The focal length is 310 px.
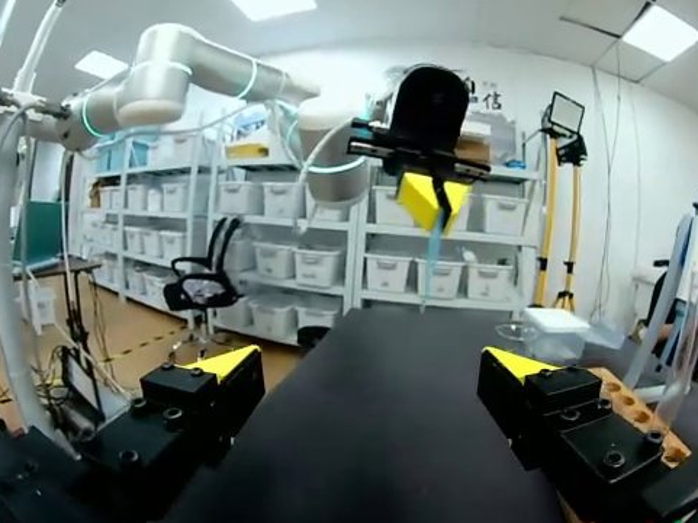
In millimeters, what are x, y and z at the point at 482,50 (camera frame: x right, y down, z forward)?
(1128, -1823, 2002)

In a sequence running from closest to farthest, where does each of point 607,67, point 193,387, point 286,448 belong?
point 193,387, point 286,448, point 607,67

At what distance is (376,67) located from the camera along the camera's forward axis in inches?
88.81

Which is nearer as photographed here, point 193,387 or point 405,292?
point 193,387

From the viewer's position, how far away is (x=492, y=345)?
21.23 inches

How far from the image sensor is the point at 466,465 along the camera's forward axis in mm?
231

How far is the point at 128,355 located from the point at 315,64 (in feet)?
9.302

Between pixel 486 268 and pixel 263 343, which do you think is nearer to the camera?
pixel 486 268

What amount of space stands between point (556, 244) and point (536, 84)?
1378mm

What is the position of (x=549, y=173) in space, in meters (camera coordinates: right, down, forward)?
(1.183, -0.511, 1.483)

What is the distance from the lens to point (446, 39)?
2.054 m

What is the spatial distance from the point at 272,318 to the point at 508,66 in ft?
9.183

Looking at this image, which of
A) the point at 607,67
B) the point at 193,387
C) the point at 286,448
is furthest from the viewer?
the point at 607,67

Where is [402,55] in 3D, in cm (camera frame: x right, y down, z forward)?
(43.5, -176.8, 218.8)

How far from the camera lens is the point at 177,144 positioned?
2.214 m

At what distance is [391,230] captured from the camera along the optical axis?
1860 millimetres

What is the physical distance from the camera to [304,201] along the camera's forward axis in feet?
6.765

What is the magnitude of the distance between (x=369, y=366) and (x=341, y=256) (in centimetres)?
156.7

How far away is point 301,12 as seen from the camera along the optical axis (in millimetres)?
1858

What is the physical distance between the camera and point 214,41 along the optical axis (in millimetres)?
2232

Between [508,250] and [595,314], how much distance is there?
106.0 cm

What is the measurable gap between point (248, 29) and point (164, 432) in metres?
3.075

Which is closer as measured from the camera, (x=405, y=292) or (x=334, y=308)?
(x=405, y=292)
